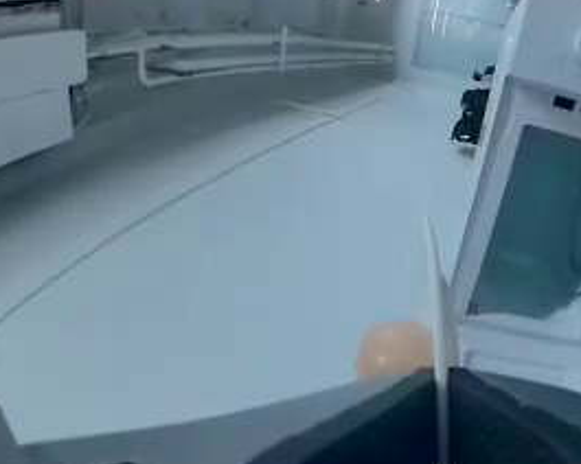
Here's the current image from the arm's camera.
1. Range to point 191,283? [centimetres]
Around 105 centimeters.
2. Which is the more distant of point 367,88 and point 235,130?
Point 367,88.
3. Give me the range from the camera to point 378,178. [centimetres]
Around 167 centimeters.
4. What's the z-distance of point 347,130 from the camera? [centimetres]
Around 240 centimeters.
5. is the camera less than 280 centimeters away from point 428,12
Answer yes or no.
No.
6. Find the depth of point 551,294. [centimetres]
Around 39 centimeters.
